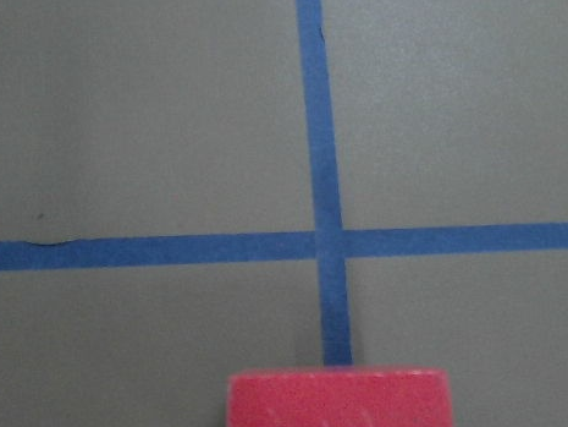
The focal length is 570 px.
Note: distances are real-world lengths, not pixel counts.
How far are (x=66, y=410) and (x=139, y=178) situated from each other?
0.262 feet

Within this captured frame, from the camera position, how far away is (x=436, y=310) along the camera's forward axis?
199 mm

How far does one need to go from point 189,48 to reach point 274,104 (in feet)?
0.126

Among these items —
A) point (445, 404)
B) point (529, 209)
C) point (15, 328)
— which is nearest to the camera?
point (445, 404)

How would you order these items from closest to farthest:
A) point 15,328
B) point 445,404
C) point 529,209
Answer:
point 445,404 → point 15,328 → point 529,209

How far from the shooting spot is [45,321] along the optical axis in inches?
7.47

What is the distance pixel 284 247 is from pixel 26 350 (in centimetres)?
9.1

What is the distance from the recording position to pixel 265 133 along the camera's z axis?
0.208 metres

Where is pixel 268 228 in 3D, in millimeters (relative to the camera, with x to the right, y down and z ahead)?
(-6, 5, 201)

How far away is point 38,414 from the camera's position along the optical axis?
184 mm

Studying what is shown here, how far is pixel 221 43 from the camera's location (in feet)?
0.703

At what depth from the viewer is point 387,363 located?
0.636 ft

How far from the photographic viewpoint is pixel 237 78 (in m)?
0.212

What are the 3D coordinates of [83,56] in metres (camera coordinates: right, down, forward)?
(-0.074, -0.058, 0.209)

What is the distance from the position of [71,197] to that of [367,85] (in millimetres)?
115

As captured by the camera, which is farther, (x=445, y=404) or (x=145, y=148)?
(x=145, y=148)

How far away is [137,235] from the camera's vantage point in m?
0.197

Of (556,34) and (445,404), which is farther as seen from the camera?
(556,34)

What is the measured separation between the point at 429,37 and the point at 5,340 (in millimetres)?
188

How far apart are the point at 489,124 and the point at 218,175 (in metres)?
0.105

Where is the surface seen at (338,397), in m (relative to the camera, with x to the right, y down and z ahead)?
(0.014, 0.046, 0.143)

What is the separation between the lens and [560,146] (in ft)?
0.705
